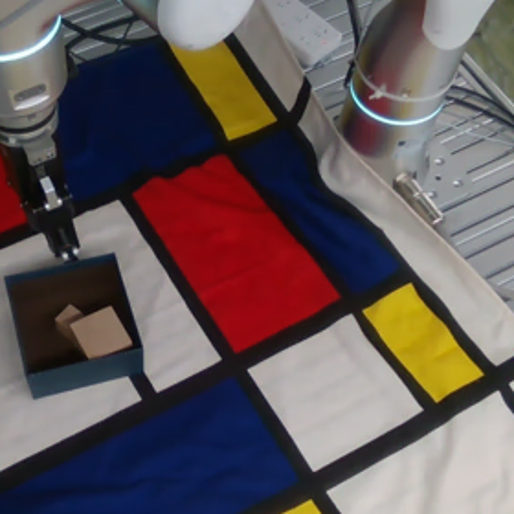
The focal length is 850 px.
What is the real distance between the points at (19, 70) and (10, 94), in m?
0.025
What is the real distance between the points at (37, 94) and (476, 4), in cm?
50.4
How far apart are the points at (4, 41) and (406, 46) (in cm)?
51.5
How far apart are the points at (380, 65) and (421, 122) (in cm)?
10.6
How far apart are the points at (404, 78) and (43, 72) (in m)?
0.493
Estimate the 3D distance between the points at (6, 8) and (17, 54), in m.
0.051
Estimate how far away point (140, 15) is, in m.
0.653
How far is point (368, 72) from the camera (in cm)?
104.7
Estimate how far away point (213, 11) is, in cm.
63.3
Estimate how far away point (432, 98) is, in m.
1.047
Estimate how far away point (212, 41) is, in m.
0.662
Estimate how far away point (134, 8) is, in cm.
65.1
